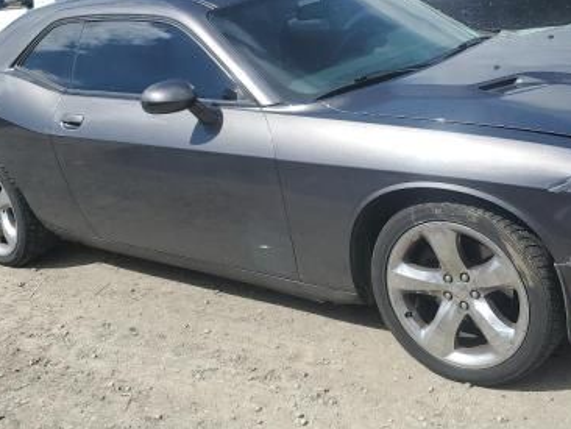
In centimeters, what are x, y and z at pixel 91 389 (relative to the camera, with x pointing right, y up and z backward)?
(-85, -77, -376)

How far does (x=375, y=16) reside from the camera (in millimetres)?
4048

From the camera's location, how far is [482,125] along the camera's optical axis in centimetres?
291

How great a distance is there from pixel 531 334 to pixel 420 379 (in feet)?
1.85

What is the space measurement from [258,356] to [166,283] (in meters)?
1.08

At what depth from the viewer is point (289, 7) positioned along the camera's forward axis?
390 centimetres

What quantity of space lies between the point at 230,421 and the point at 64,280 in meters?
1.99

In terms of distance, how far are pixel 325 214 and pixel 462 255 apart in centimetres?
59

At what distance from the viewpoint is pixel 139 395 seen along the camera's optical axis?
143 inches

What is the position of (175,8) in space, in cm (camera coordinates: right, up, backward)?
(-50, 95, -386)

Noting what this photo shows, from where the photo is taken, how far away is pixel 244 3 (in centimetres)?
386

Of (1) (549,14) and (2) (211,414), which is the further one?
(1) (549,14)

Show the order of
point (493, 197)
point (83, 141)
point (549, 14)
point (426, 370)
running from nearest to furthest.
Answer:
point (493, 197) < point (426, 370) < point (83, 141) < point (549, 14)

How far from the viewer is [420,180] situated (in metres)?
2.97

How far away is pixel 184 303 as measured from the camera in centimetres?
435

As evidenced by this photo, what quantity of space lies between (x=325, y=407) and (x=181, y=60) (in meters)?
1.67

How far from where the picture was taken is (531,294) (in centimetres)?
286

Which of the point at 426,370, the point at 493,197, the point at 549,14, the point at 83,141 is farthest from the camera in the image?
the point at 549,14

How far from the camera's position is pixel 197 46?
3.71 meters

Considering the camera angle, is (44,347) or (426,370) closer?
(426,370)

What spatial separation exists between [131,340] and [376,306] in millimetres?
1228

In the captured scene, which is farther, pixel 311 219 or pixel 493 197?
pixel 311 219

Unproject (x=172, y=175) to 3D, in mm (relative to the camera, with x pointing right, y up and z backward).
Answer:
(-504, 176, -3779)
